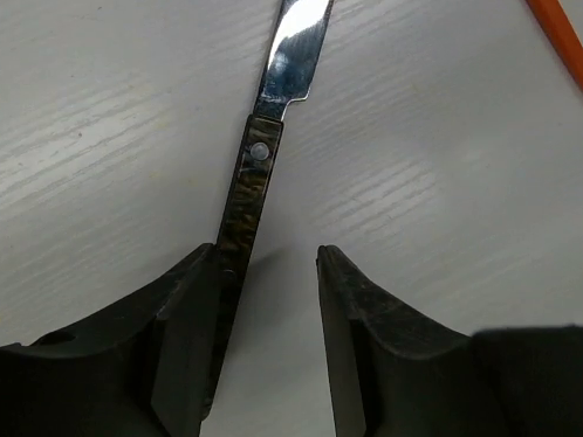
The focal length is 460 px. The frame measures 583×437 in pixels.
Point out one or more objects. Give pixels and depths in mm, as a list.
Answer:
- silver knife (299, 16): 151 mm

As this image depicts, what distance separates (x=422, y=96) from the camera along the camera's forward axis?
0.551 feet

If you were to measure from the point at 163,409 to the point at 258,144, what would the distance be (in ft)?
0.309

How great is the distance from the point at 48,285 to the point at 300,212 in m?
0.091

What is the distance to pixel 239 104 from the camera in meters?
0.156

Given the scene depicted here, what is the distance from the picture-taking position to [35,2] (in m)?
0.138

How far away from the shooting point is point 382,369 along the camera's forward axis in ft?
0.167

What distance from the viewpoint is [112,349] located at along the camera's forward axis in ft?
0.210

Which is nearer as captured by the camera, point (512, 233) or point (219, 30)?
point (219, 30)

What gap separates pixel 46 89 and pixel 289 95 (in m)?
0.079

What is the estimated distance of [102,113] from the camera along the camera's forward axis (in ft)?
0.487

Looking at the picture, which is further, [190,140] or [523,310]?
[523,310]

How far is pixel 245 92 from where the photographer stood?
0.510 ft

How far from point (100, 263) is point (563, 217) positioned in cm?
18.3

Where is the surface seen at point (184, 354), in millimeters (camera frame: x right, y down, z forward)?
(-23, 29, 98)

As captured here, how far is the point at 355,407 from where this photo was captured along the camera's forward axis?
2.91 inches

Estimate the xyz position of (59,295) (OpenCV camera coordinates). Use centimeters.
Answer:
(-8.0, 2.6, 15.8)

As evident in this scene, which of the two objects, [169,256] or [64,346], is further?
[169,256]
